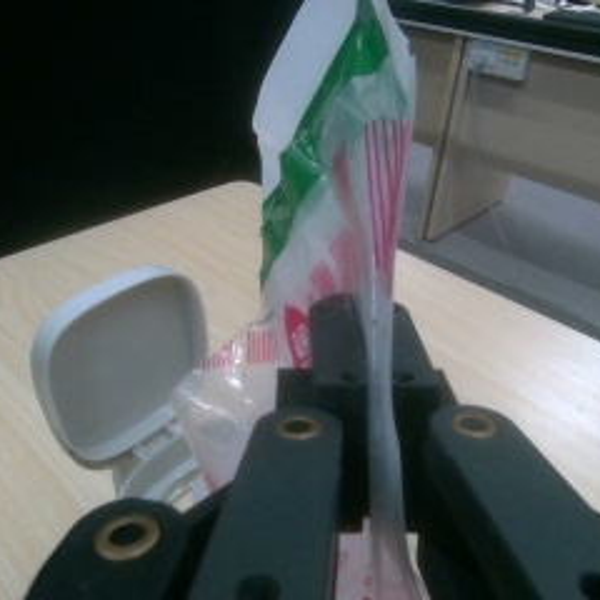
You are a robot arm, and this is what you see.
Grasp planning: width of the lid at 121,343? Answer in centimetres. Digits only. 7.5
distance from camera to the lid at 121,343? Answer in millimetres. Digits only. 214
